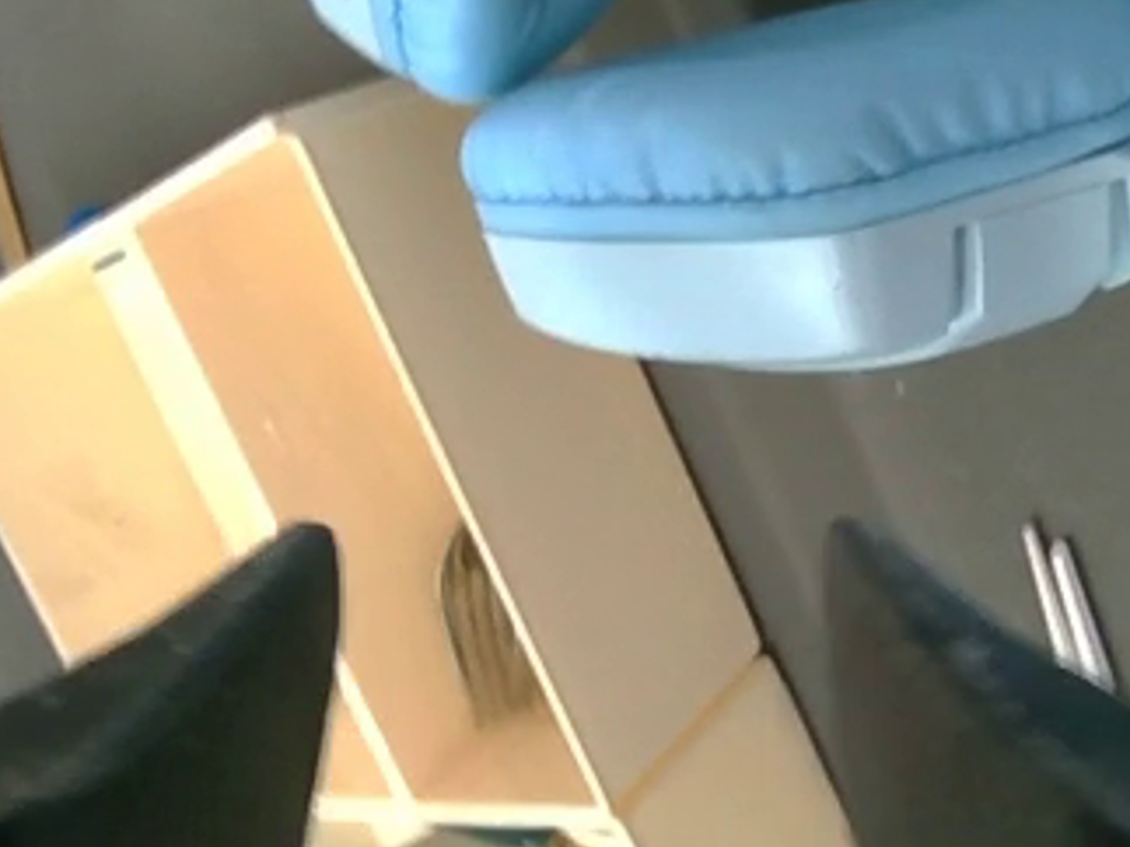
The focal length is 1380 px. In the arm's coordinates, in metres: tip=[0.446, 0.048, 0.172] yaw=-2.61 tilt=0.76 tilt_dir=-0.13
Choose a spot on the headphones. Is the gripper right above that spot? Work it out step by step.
Headphones: at (911, 173)
Where the gripper would land: (847, 351)
Error right in the image ~ 0.005 m
Error up in the image ~ 0.026 m
Image right, in the arm's axes = (cos(yaw), sin(yaw)) = (cos(-2.61), sin(-2.61)) = (-0.862, -0.507)
Image up, in the arm's axes = (-sin(yaw), cos(yaw)) = (0.507, -0.862)
Move = error right * image right + error up * image up = 0.005 * (-0.862, -0.507) + 0.026 * (0.507, -0.862) = (0.009, -0.025) m
Goal = tip + move = (0.446, 0.048) + (0.009, -0.025) = (0.455, 0.023) m
Distance to move = sqrt(0.009**2 + (-0.025)**2) = 0.027 m
Lined up (within 0.02 m)? 0.027 >= 0.02, so no
